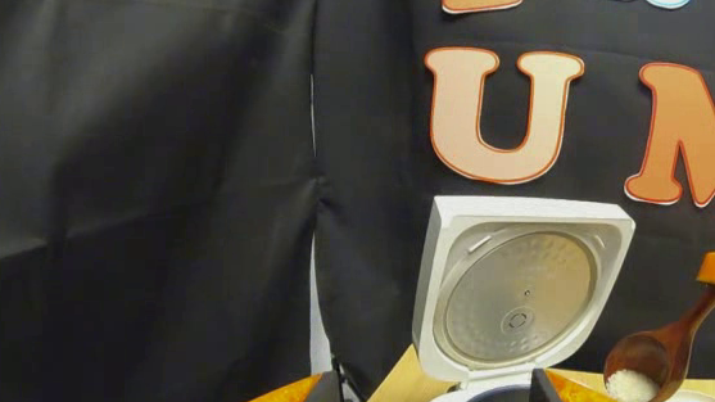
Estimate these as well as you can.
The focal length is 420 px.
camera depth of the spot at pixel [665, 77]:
59.6 cm
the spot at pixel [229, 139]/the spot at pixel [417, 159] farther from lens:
the spot at pixel [417, 159]
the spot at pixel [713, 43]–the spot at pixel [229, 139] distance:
100.4 cm
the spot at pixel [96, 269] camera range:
51.9 cm
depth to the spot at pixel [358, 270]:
99.5 cm
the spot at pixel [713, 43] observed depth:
53.5 cm
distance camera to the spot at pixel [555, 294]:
36.8 cm
